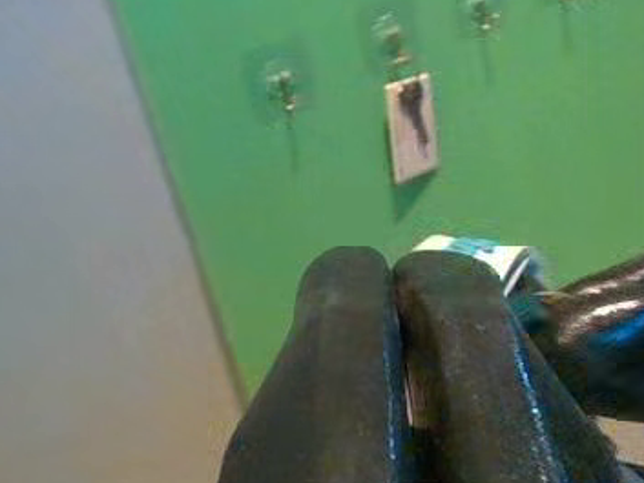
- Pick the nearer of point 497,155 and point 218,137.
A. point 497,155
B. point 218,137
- B
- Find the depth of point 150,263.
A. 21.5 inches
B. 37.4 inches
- A
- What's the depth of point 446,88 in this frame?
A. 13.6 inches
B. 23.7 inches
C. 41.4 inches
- B
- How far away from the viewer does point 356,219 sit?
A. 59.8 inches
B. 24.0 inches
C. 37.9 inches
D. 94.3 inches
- B
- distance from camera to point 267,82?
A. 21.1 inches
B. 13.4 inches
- A
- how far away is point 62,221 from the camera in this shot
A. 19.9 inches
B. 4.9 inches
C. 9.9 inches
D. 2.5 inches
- A
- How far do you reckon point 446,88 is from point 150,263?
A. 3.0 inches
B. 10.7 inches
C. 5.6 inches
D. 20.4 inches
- B
